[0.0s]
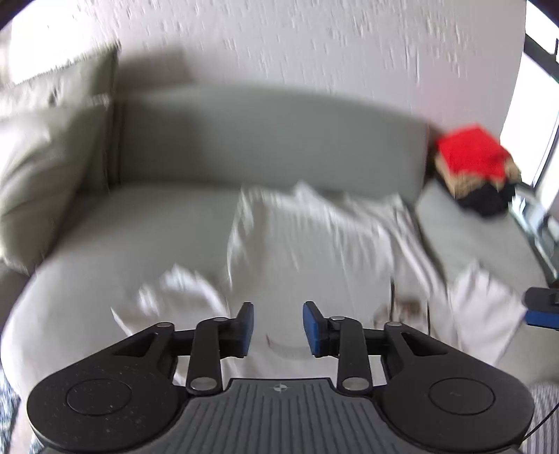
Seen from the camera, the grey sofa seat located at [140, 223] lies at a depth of 470 mm.
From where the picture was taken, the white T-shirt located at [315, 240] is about 470 mm away.
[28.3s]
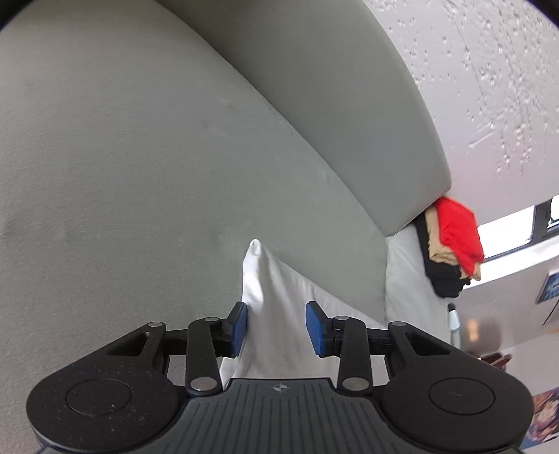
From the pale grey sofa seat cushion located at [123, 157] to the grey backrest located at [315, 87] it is 371 mm.
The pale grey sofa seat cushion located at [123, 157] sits 153 mm from the camera.
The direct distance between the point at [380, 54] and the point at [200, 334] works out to 532 mm.
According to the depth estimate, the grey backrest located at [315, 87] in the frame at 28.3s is 398 mm from the camera.
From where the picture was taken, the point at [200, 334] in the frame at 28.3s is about 89 mm away.
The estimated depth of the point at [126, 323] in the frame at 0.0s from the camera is 296 mm.
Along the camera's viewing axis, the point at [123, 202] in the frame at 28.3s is 144 mm out.
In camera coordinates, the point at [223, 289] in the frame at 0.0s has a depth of 364 mm.
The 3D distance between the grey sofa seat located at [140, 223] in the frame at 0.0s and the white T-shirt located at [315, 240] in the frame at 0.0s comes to 349 mm.
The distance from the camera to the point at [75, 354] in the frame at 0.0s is 241 mm.
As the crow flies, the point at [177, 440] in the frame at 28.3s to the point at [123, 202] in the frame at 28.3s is 149 mm.
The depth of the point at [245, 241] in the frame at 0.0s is 451 mm.
